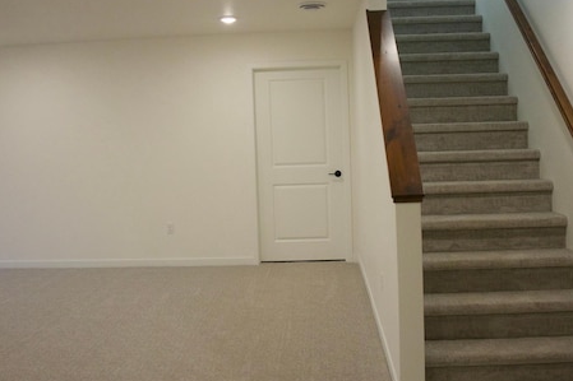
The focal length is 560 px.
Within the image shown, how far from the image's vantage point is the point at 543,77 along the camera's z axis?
329 cm

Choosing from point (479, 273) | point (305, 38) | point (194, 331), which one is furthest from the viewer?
point (305, 38)

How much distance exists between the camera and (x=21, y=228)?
19.0 ft

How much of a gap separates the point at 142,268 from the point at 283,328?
7.57ft

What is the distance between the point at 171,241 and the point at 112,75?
1748mm

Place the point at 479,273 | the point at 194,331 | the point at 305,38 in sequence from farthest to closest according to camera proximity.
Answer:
the point at 305,38 → the point at 194,331 → the point at 479,273

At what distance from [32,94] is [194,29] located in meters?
1.88

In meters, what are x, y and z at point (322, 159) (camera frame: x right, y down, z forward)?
(0.35, -0.30, 5.48)

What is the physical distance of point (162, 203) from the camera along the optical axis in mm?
5573

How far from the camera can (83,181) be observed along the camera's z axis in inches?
222

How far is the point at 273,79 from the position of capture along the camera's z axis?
544cm

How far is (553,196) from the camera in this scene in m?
3.42

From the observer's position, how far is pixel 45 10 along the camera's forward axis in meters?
4.16

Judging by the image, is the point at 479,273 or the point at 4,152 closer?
the point at 479,273

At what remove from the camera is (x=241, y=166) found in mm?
5466

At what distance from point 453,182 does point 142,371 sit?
7.15 ft

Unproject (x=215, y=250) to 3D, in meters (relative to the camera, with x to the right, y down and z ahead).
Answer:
(-0.71, 0.59, 5.56)

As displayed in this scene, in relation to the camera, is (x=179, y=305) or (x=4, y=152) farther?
(x=4, y=152)

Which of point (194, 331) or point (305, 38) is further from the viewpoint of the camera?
point (305, 38)

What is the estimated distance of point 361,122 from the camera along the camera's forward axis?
4.28 m

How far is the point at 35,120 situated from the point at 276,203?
2595mm

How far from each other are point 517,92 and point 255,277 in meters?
2.66

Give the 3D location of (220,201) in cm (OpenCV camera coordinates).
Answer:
(-65, 11, 552)
